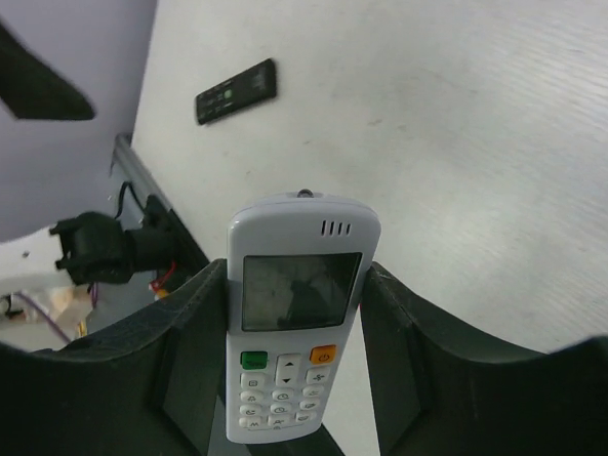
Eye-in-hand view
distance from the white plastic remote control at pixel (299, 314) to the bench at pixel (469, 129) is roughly nineteen centimetres
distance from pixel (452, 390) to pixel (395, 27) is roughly thirty centimetres
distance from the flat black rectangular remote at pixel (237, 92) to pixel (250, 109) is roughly two centimetres
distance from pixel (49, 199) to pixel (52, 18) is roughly thirty-two centimetres
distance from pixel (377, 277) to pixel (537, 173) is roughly seventeen centimetres
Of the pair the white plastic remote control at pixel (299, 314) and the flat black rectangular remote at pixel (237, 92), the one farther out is the flat black rectangular remote.
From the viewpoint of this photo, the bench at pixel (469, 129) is twenty-six centimetres away.
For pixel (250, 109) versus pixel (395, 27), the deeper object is pixel (250, 109).
